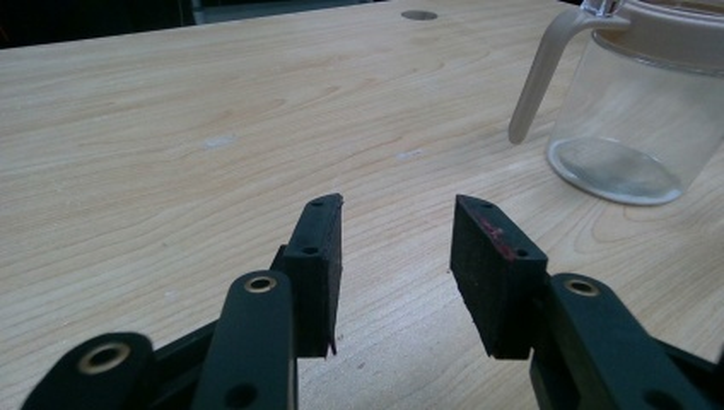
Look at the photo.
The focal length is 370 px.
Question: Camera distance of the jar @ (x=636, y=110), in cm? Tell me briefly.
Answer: Somewhere near 17.9 cm.

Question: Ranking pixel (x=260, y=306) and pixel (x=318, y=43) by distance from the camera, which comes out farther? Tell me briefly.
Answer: Probably pixel (x=318, y=43).

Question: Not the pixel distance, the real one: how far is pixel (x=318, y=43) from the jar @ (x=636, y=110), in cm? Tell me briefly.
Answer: Around 31.0 cm, point to point.

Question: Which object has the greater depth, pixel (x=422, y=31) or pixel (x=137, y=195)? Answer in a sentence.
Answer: Pixel (x=422, y=31) is farther.

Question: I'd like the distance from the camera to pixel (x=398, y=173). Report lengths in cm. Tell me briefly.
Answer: Depth: 22.4 cm.

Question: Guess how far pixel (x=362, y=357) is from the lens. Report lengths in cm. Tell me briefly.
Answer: 13.7 cm, roughly.

